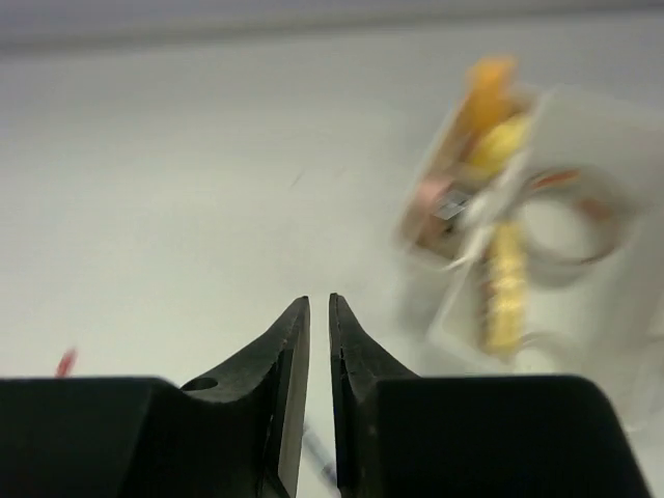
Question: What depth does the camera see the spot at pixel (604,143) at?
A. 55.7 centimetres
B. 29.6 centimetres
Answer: B.

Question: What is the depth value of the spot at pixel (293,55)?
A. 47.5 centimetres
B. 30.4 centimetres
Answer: A.

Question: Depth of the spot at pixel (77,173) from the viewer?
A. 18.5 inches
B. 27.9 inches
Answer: A.

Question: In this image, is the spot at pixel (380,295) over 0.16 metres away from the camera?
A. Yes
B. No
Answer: A.

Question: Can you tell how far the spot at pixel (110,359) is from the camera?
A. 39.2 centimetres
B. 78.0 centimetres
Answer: A.

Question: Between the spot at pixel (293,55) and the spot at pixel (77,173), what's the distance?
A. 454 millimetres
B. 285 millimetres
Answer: B.

